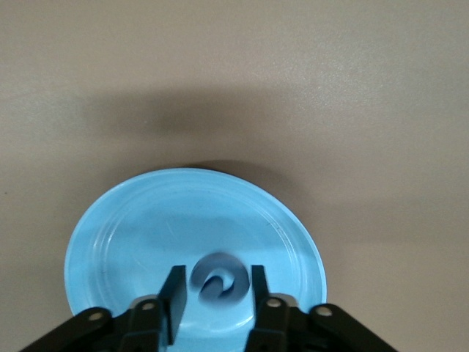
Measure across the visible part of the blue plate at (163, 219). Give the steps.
Physical span ≈ 18.8 cm
Opposite edges: (66, 260), (320, 260)
Span in pixels = 320 - 66 = 254 px
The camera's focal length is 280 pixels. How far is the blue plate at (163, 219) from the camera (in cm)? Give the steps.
Depth = focal length * physical span / span in pixels = 280 * 18.8 / 254 = 20.7 cm
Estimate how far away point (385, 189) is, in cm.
20.8
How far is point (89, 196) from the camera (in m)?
0.223
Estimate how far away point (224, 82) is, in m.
0.196
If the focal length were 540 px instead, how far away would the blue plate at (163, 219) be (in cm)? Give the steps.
Depth = focal length * physical span / span in pixels = 540 * 18.8 / 254 = 40.0 cm
